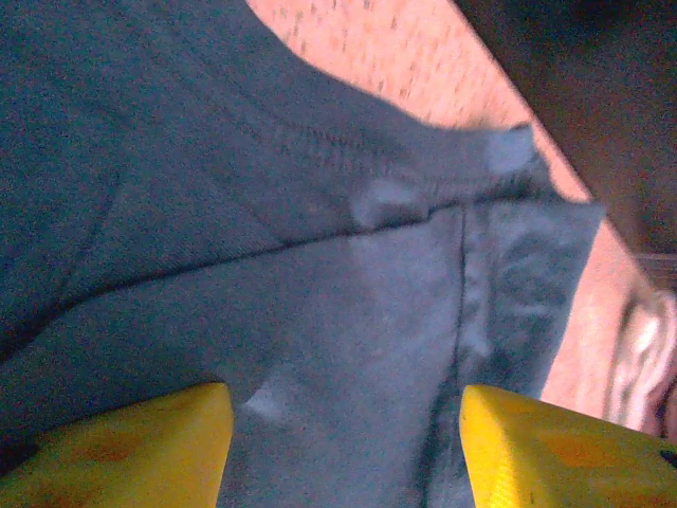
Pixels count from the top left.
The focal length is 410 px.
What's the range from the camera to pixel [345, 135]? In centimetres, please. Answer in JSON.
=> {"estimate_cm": 11.7}
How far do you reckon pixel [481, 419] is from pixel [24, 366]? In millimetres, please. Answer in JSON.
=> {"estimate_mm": 84}
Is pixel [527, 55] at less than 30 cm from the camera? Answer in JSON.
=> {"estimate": true}
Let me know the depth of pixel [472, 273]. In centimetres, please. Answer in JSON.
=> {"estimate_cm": 16.9}
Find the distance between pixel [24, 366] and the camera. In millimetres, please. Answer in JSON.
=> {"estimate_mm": 71}
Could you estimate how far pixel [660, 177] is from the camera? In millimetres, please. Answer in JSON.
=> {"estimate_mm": 234}
